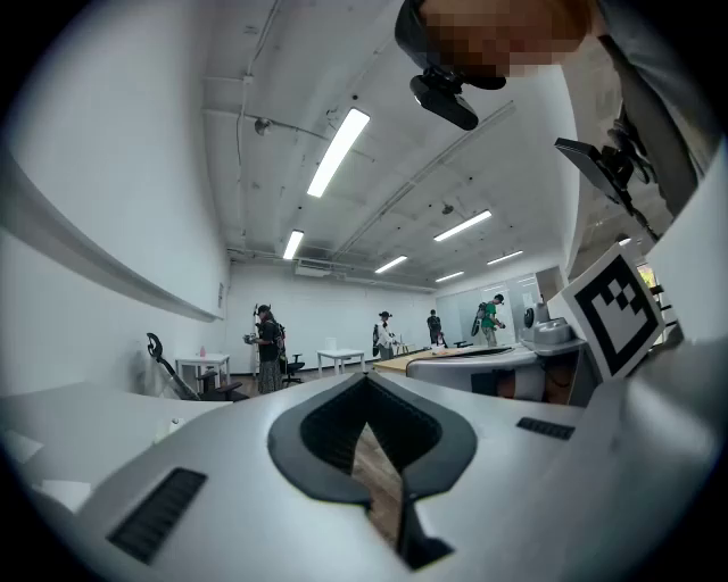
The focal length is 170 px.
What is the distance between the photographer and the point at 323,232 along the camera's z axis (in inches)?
149.79

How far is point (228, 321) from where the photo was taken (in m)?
3.64

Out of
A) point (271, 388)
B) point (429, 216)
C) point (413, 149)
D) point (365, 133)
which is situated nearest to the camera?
point (365, 133)

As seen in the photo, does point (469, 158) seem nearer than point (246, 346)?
Yes

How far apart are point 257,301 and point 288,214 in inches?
99.57

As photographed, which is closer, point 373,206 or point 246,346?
point 373,206

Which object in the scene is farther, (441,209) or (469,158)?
(441,209)

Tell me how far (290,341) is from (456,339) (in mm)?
5773

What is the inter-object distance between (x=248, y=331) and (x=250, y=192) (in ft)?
10.74

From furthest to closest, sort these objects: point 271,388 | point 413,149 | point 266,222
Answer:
point 266,222 → point 271,388 → point 413,149

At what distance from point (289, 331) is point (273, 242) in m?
2.37

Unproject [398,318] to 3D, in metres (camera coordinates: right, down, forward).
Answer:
(1.310, 1.101, 6.369)

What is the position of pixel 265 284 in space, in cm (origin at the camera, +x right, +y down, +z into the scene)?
(-272.6, -14.3, 436.8)

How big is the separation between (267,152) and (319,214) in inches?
59.94

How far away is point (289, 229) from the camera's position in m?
3.47

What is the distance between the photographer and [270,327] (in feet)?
8.01

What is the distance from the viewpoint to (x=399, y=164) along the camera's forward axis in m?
2.19

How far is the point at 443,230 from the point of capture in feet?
13.65

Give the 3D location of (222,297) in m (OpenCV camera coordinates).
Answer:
(-3.298, 0.172, 3.328)

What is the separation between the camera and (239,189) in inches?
72.25

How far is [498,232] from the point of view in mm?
4332

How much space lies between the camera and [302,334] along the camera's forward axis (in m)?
4.53

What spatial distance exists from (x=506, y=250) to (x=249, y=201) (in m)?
8.07
